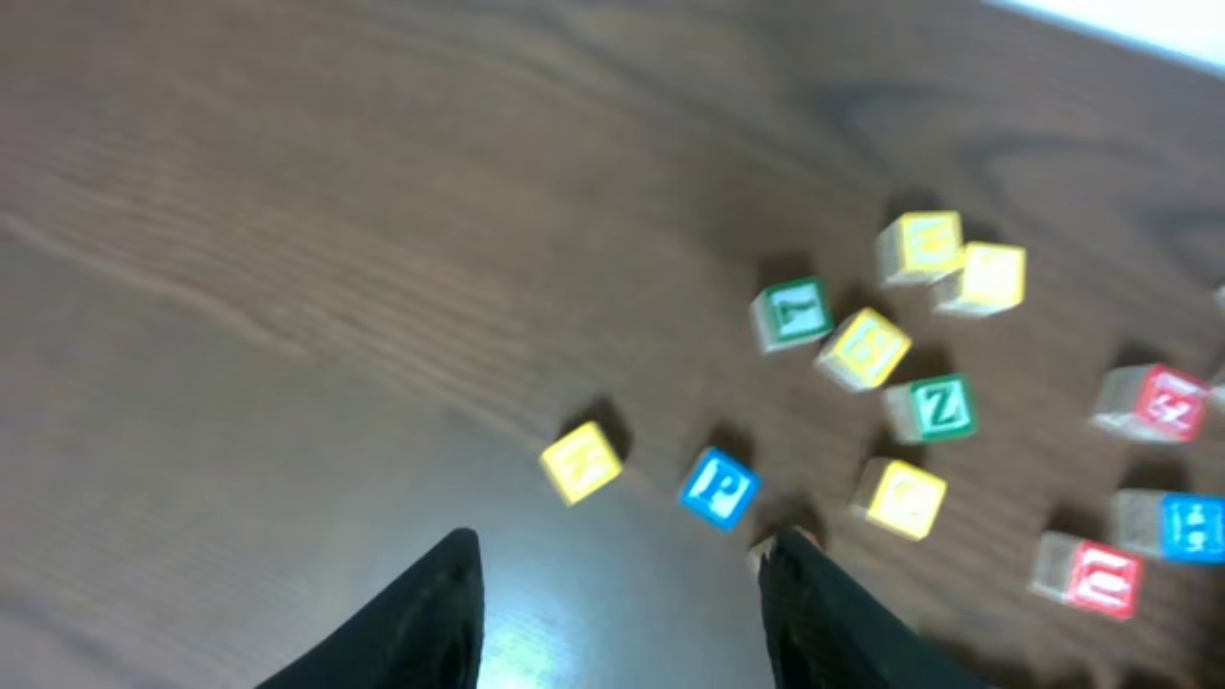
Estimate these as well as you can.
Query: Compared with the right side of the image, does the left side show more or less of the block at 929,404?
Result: less
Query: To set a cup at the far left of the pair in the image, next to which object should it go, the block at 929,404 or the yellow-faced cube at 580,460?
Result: the yellow-faced cube
